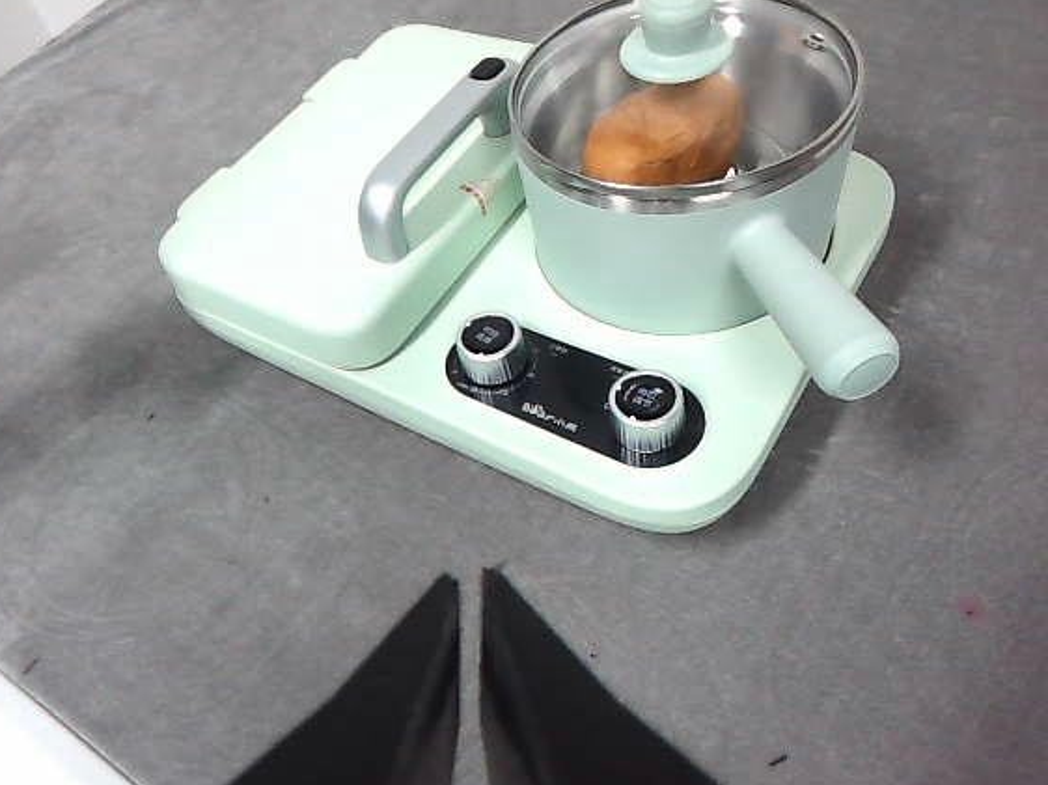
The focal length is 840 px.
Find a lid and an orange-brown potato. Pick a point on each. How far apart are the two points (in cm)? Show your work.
Lid: pixel (789, 56), depth ~ 39.4 cm
Orange-brown potato: pixel (668, 133), depth ~ 38.1 cm
Offset in the image plane ~ 7.1 cm
Depth offset = 39.4 - 38.1 = 1.3 cm
Straight-line distance = sqrt(offset in the image plane**2 + depth offset**2) = sqrt(7.1**2 + 1.3**2) = 7.2 cm
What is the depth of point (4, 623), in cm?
45.5
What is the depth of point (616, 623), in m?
0.390
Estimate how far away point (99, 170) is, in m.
0.706
